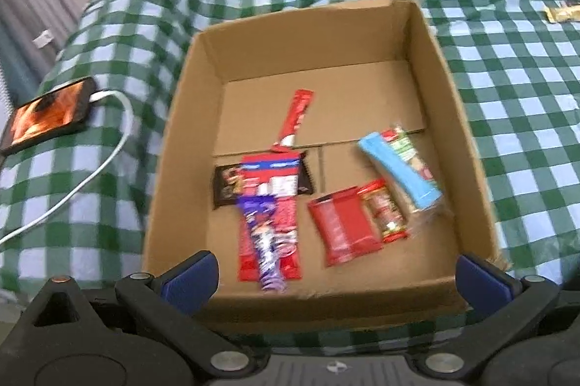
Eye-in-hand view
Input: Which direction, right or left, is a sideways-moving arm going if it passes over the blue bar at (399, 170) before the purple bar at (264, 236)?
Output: left
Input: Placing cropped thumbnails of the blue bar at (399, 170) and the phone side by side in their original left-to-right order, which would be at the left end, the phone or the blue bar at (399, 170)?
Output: the phone
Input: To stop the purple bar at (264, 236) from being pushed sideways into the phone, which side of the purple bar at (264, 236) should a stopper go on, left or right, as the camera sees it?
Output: left
